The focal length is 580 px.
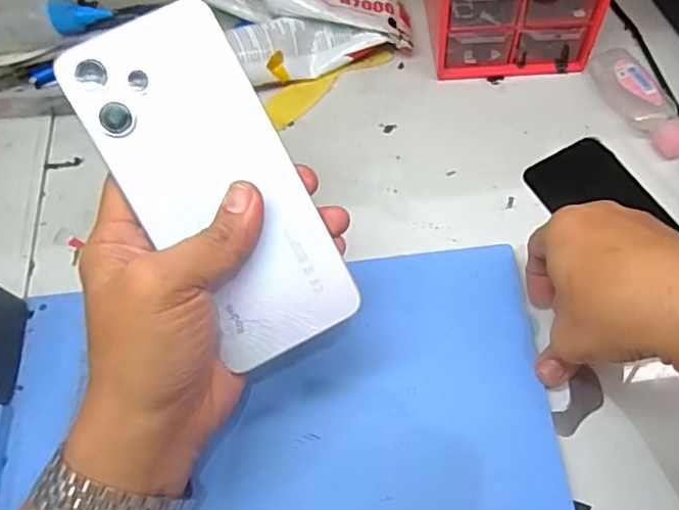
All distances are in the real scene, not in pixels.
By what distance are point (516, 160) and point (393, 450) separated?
0.229 meters

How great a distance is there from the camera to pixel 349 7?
18.29 inches

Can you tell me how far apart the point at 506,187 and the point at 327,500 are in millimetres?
244

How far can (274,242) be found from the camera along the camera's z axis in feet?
0.958

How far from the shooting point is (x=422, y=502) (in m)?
0.314

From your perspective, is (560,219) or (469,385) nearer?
(560,219)

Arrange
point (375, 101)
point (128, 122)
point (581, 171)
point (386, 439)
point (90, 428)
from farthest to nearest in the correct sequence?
point (375, 101), point (581, 171), point (386, 439), point (128, 122), point (90, 428)

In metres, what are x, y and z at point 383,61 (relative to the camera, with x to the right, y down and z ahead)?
(0.040, -0.158, 0.480)

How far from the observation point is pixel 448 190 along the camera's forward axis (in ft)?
1.369

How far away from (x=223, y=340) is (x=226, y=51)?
13.8 cm

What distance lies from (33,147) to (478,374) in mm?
360

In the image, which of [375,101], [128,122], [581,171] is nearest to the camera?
[128,122]

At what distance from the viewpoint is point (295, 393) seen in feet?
1.157

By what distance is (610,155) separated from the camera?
0.416m

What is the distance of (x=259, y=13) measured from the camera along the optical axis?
47.6 centimetres

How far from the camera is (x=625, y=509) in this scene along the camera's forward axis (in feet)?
1.000

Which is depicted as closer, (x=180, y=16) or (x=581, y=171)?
(x=180, y=16)

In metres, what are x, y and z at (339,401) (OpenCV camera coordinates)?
(0.002, 0.088, 0.347)

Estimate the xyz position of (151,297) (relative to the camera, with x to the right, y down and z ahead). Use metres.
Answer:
(-0.073, 0.018, 0.249)

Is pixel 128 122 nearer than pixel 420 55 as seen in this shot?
Yes

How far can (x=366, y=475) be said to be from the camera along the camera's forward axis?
32.6 centimetres

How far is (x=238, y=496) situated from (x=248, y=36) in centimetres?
31.4

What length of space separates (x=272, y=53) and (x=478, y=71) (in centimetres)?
16.1
